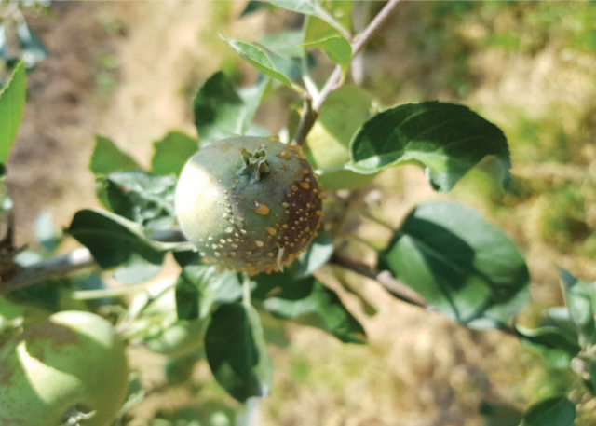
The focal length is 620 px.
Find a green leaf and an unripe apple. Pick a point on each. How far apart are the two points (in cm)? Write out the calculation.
Green leaf: pixel (429, 143), depth ≈ 23.1 cm
Unripe apple: pixel (249, 203), depth ≈ 21.7 cm
Offset across the image ≈ 7.1 cm
Depth offset = 23.1 - 21.7 = 1.4 cm
Total distance = sqrt(offset across the image^2 + depth offset^2) = sqrt(7.1^2 + 1.4^2) = 7.2 cm
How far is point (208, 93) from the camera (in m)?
0.285
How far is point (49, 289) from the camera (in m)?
0.308
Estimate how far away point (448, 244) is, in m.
0.293
